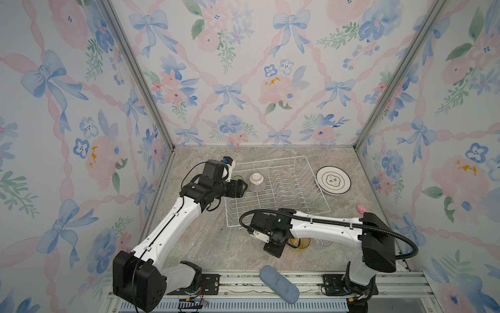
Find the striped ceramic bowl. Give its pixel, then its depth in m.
(257, 184), 0.970 m
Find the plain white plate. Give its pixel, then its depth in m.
(332, 180), 1.033 m
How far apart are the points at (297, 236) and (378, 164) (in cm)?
79.2
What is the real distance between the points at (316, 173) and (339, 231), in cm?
60.5
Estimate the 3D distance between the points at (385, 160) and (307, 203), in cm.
47.1
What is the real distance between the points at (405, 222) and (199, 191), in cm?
91.9
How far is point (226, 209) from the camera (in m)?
0.834
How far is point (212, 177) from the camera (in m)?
0.594
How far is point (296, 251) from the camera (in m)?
0.840
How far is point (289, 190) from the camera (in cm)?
102.8
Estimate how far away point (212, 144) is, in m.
1.258
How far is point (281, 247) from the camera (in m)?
0.694
